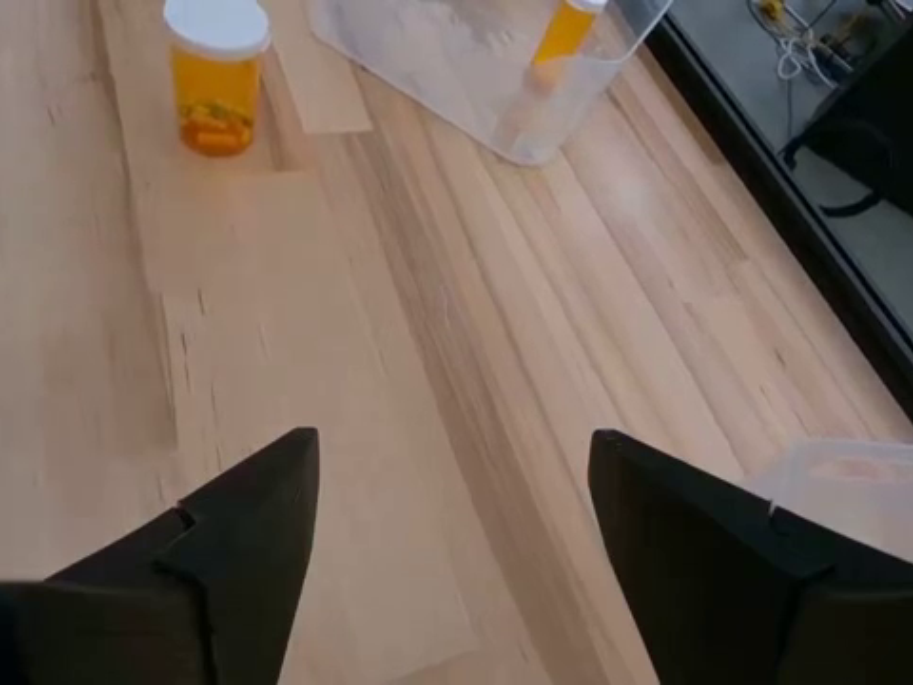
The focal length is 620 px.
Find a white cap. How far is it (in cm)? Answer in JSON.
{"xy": [215, 31], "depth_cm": 26.6}
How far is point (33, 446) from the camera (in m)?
0.227
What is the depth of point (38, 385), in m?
0.239
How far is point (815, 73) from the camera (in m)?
2.238
